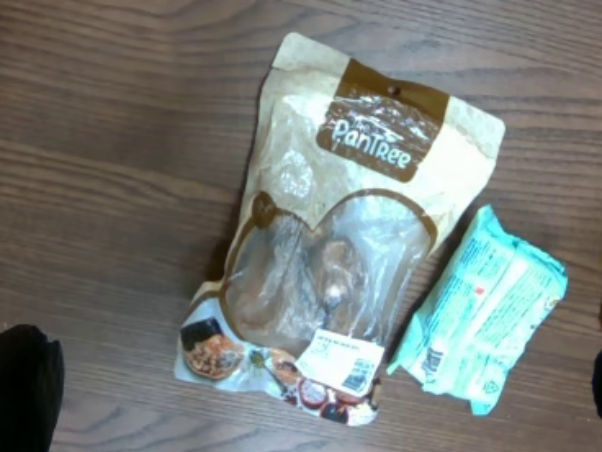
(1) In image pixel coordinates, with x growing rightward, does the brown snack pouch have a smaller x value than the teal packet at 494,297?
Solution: yes
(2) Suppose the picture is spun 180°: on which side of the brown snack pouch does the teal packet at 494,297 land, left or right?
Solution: left
